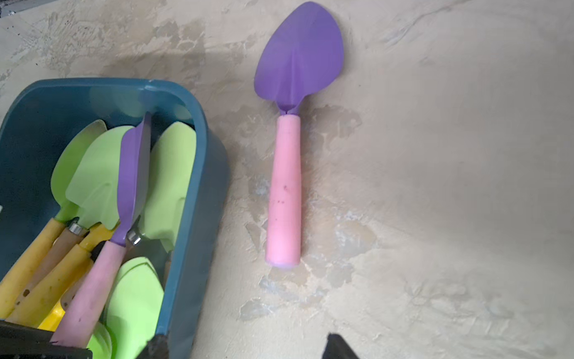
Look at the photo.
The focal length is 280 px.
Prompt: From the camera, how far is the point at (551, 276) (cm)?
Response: 17.5cm.

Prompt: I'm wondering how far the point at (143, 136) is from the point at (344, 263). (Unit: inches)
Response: 7.1in.

